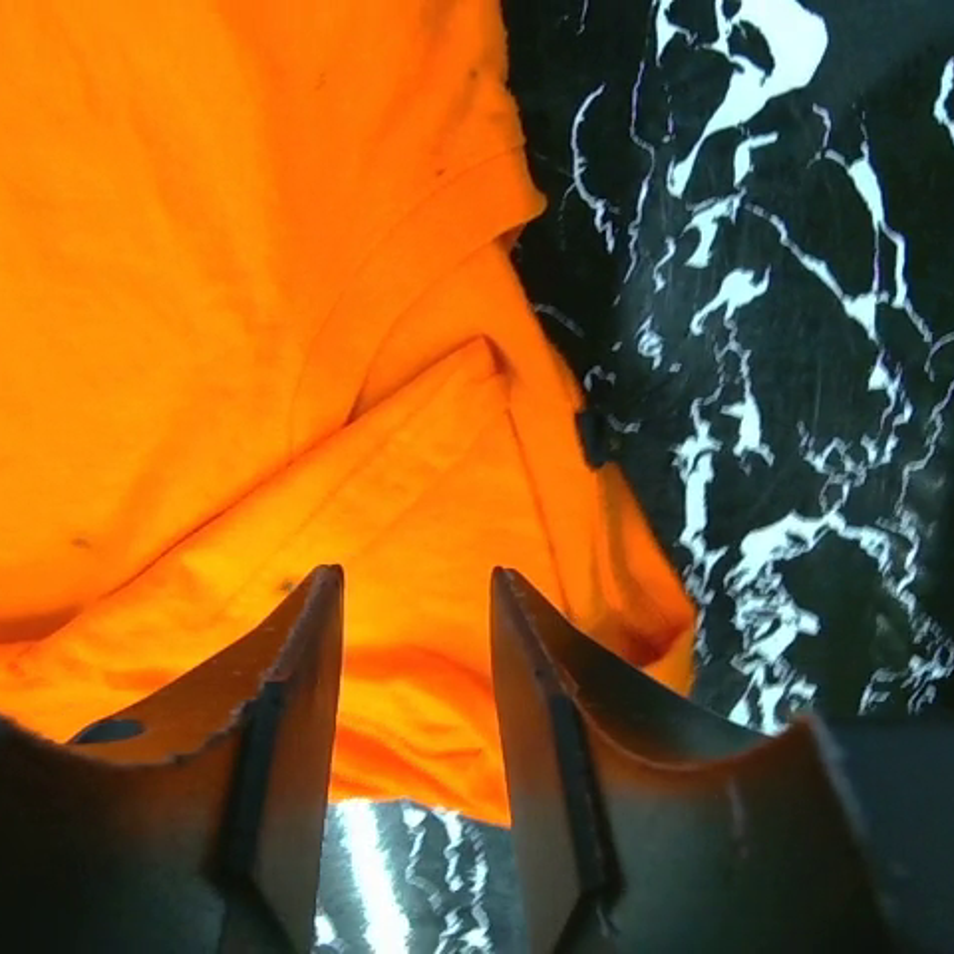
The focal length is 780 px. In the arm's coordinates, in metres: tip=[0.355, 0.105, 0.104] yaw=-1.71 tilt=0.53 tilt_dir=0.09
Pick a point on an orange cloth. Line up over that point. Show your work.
Orange cloth: at (161, 328)
Spot straight below the gripper: (454, 452)
Gap right in the picture ~ -0.087 m
Gap up in the picture ~ 0.034 m
Picture right, in the arm's axes = (cos(yaw), sin(yaw)) = (cos(-1.71), sin(-1.71)) = (-0.139, -0.990)
Picture up, in the arm's axes = (-sin(yaw), cos(yaw)) = (0.990, -0.139)
Move = gap right * picture right + gap up * picture up = -0.087 * (-0.139, -0.990) + 0.034 * (0.990, -0.139) = (0.046, 0.081) m
Goal = tip + move = (0.355, 0.105) + (0.046, 0.081) = (0.401, 0.186) m
Distance to move = sqrt(0.046**2 + 0.081**2) = 0.093 m
Lined up before moving (within 0.02 m)? 0.093 >= 0.02, so no
